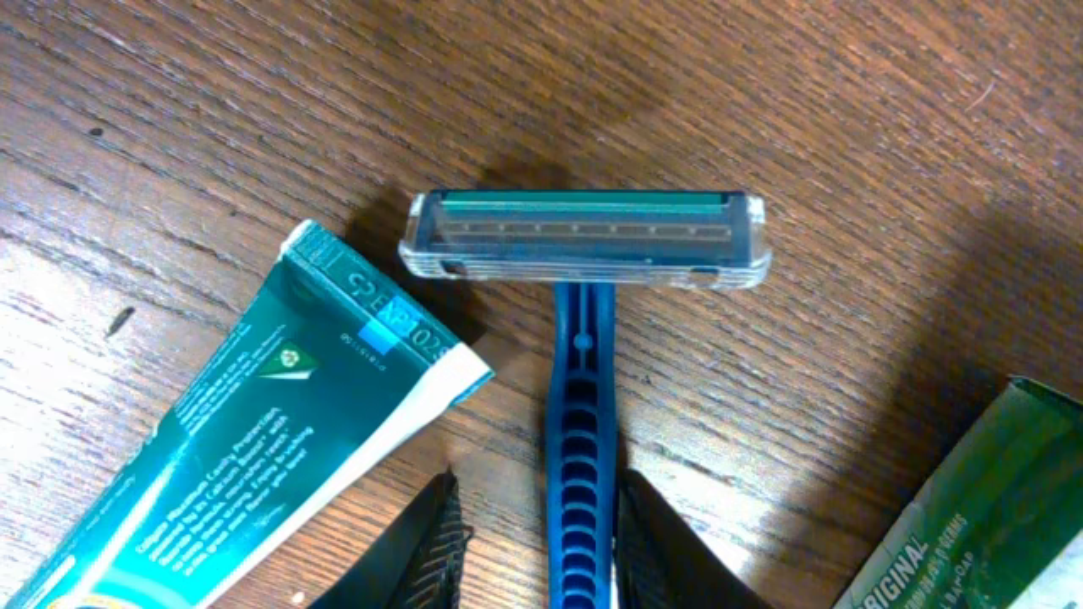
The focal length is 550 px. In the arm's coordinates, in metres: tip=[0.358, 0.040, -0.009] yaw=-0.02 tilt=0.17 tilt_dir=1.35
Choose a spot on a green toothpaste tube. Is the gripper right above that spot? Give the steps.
Green toothpaste tube: pixel (335, 369)
Spot straight below the gripper: (537, 499)
Offset right in the image ≈ -0.030 m
Offset up in the image ≈ 0.027 m
Image right, in the arm's axes = (cos(yaw), sin(yaw)) = (cos(-0.02), sin(-0.02)) = (1.000, -0.020)
Image up, in the arm's axes = (-sin(yaw), cos(yaw)) = (0.020, 1.000)
Move = offset right × image right + offset up × image up = -0.030 × (1.000, -0.020) + 0.027 × (0.020, 1.000) = (-0.029, 0.028) m
New position = tip + move = (0.358, 0.040) + (-0.029, 0.028) = (0.329, 0.068) m
Distance to move = √((-0.029)² + 0.028²) = 0.040 m
Lined up (within 0.02 m)? 0.040 ≥ 0.02, so no
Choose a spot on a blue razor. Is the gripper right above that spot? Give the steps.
Blue razor: pixel (588, 239)
Spot straight below the gripper: (537, 499)
Offset right in the image ≈ 0.005 m
Offset up in the image ≈ 0.048 m
Image right, in the arm's axes = (cos(yaw), sin(yaw)) = (cos(-0.02), sin(-0.02)) = (1.000, -0.020)
Image up, in the arm's axes = (-sin(yaw), cos(yaw)) = (0.020, 1.000)
Move = offset right × image right + offset up × image up = 0.005 × (1.000, -0.020) + 0.048 × (0.020, 1.000) = (0.006, 0.048) m
New position = tip + move = (0.358, 0.040) + (0.006, 0.048) = (0.364, 0.088) m
Distance to move = √(0.006² + 0.048²) = 0.048 m
Lined up (within 0.02 m)? 0.048 ≥ 0.02, so no
